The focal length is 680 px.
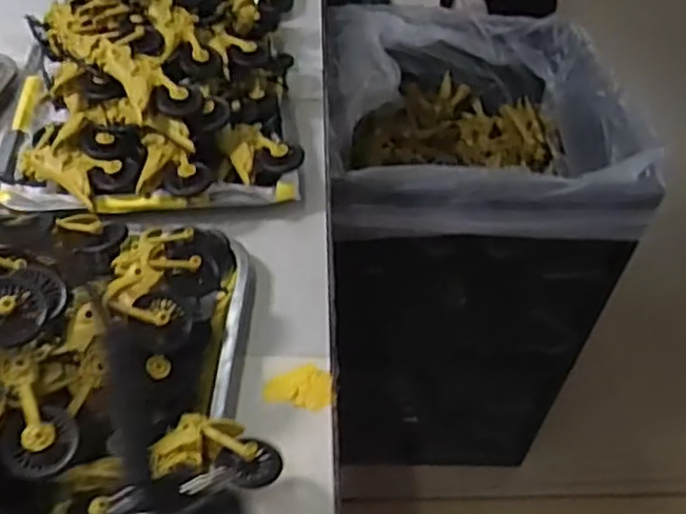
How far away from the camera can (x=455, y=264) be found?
934 mm

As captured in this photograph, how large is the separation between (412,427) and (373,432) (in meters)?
0.069

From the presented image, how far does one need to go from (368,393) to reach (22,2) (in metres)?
0.739

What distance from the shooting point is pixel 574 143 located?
98.6 centimetres

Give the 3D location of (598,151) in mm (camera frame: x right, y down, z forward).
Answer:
(327, -134, 909)

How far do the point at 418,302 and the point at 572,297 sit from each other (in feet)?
0.688

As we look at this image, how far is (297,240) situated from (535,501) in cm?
101.0

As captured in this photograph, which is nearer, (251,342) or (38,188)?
(251,342)

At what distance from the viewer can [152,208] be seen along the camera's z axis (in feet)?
1.843

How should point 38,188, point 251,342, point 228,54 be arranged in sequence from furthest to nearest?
point 228,54 → point 38,188 → point 251,342

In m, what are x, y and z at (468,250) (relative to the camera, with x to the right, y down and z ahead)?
(0.164, -0.007, 0.906)

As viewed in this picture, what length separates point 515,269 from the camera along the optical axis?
91.9 centimetres

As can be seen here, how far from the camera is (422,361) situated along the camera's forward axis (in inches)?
41.86

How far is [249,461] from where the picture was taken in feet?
1.258

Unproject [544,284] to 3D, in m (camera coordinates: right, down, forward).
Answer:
(0.271, 0.039, 0.935)

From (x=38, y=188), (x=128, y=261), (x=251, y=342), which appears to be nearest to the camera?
(x=128, y=261)

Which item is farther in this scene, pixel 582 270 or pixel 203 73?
pixel 582 270

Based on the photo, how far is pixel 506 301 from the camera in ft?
3.127

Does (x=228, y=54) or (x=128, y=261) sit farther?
(x=228, y=54)

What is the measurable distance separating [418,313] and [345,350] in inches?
6.11

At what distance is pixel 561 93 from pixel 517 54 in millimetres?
107

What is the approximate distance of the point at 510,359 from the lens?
103.8 centimetres

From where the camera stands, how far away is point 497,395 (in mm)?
1096
